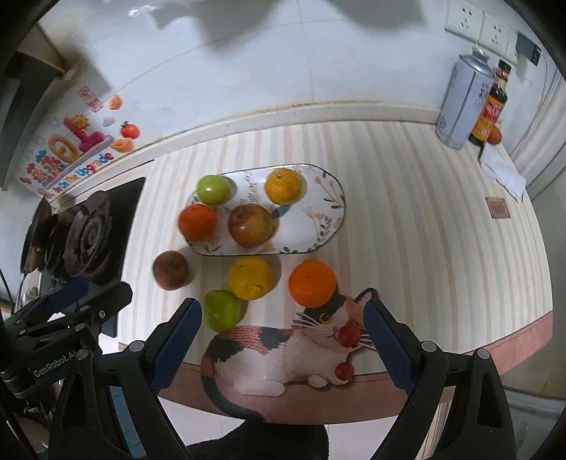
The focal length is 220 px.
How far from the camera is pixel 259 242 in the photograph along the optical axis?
0.310m

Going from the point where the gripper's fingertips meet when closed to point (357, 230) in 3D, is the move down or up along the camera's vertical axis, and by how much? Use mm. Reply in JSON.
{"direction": "up", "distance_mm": 52}

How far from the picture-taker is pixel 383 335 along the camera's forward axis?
0.083 meters

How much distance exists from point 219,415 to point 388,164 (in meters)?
0.531

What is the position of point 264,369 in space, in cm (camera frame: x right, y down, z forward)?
(-2.5, 18.8, 27.9)

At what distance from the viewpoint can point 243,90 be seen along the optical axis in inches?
14.04

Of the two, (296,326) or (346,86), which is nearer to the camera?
(296,326)

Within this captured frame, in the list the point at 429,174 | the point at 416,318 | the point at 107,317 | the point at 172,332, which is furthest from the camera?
the point at 429,174

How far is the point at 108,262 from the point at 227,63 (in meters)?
0.504

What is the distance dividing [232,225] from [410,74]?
1.462 ft

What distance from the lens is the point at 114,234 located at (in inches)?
16.83

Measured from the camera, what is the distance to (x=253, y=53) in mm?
276

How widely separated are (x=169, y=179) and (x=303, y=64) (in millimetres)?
379

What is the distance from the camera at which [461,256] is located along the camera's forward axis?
0.274 meters

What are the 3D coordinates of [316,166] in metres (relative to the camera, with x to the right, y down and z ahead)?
(0.059, -0.122, 0.347)

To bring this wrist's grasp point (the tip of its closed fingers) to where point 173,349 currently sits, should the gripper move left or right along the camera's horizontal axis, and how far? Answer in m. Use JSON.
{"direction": "left", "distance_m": 0.046}

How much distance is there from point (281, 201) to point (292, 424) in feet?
1.124

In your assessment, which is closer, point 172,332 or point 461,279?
point 172,332

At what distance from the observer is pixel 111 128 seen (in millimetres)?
375

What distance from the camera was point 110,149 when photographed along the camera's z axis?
44.1cm

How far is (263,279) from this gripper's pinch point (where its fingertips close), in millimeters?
152

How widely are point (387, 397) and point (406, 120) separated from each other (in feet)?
1.784

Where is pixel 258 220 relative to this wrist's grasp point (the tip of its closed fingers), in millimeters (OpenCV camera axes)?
(-33, -63, 166)

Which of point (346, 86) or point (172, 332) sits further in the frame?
point (346, 86)

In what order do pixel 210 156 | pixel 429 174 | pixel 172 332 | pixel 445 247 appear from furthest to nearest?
pixel 210 156 → pixel 429 174 → pixel 445 247 → pixel 172 332

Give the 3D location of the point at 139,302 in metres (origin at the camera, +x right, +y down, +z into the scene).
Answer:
(-0.281, 0.124, 0.356)

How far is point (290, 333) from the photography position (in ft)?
0.959
